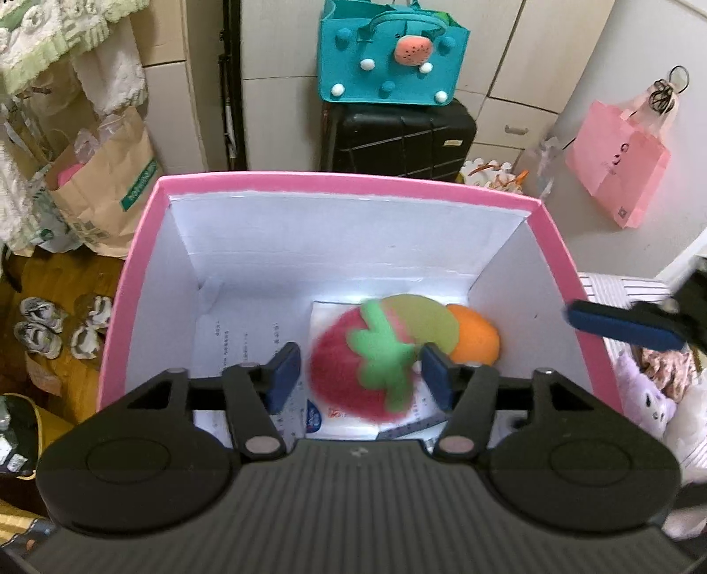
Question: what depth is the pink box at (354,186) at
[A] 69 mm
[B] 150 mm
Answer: [B]

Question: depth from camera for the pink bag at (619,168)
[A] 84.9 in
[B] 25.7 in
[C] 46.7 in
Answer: [B]

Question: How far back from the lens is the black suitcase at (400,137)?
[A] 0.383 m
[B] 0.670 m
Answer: [B]

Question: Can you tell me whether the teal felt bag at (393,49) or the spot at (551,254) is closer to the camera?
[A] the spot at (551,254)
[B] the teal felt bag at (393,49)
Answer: [A]

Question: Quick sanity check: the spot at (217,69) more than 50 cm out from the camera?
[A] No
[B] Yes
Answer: [B]

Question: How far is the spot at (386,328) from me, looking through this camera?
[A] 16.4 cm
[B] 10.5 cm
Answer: [A]

